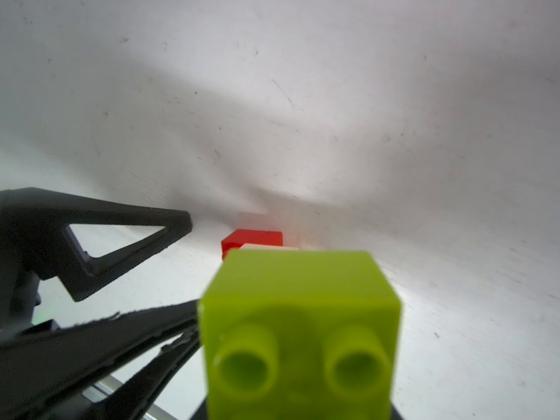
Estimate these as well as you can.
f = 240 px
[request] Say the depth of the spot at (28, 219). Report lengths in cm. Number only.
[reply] 11.8
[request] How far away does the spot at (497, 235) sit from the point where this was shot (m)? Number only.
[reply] 0.107
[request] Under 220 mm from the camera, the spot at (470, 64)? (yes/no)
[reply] Yes.
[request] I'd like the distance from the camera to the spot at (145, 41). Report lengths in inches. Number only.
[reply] 5.3
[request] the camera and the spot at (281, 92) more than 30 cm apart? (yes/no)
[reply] No.
